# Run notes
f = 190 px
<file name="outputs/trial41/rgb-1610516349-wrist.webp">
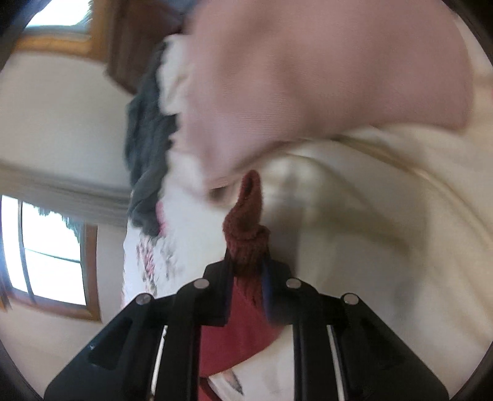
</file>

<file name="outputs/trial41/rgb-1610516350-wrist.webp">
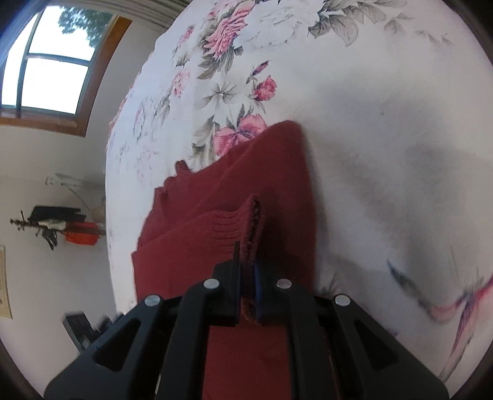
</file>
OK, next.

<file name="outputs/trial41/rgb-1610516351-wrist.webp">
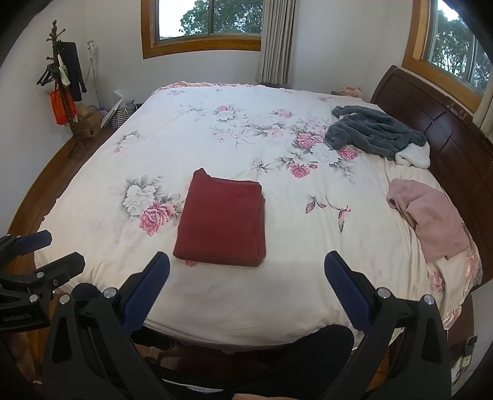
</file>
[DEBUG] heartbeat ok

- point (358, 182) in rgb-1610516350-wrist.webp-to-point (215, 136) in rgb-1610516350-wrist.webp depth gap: 11.4 centimetres.
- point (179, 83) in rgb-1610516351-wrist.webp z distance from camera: 135.2 centimetres.
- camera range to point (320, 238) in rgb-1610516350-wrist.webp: 10.9 centimetres.
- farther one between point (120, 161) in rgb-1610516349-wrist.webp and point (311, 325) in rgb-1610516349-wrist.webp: Point (120, 161) in rgb-1610516349-wrist.webp.
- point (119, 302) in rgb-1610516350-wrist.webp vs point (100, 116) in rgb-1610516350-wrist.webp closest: Point (119, 302) in rgb-1610516350-wrist.webp.
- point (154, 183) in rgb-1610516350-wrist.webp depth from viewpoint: 38.2 centimetres.
